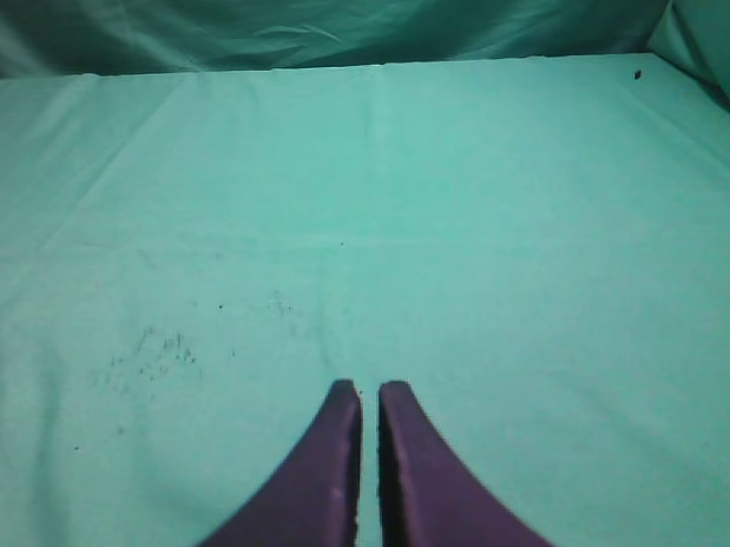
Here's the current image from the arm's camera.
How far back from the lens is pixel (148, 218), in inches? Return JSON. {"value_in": 17.6}
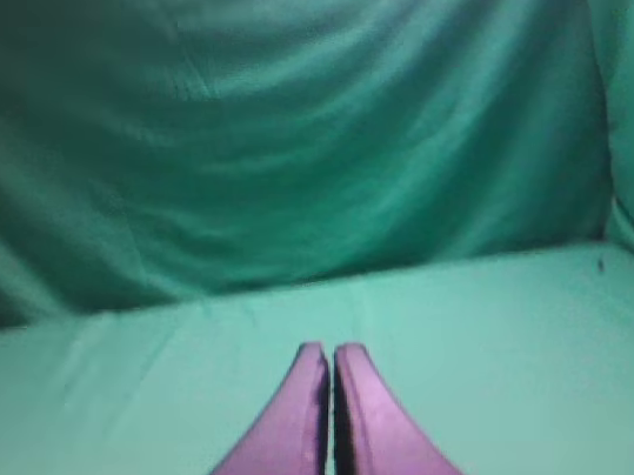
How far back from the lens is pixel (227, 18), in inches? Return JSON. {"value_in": 25.7}
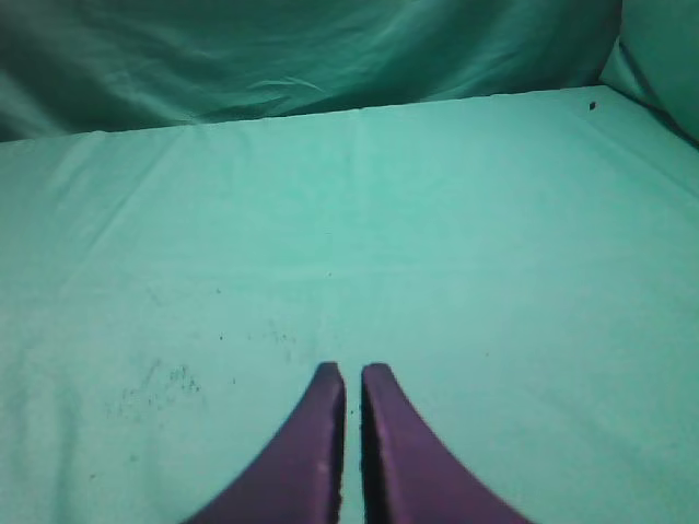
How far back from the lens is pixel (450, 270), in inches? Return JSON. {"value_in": 15.5}
